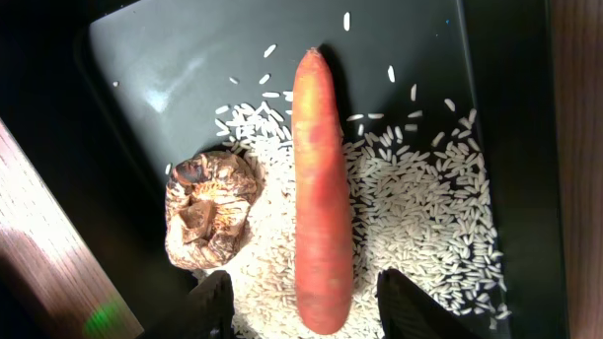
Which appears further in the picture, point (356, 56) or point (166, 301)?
point (166, 301)

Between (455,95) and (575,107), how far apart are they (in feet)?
0.172

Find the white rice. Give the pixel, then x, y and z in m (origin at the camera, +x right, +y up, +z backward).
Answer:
[413, 222], at (0.056, -0.027, -0.161)

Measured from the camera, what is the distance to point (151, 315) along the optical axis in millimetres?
161

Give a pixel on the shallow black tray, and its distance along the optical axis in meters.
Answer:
[184,54], 0.143 meters

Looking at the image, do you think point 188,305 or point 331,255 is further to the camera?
point 331,255

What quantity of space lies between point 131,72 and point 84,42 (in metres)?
0.024

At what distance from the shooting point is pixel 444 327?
0.196 feet

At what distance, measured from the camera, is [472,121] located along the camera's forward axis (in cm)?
14.0

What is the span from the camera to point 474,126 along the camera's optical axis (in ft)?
0.461

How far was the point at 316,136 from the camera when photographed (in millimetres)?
135

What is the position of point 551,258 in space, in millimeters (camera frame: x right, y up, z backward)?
(105, -38, -131)

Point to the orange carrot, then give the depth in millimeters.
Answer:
[322, 191], 140 millimeters

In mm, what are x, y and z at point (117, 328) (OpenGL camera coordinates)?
(-129, -112, -224)

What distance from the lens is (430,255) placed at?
6.58 inches

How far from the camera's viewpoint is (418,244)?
0.165 meters

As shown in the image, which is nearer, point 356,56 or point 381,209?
point 356,56

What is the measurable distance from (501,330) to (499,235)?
6.8 cm

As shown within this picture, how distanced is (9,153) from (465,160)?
0.238 m

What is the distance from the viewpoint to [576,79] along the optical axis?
131 millimetres
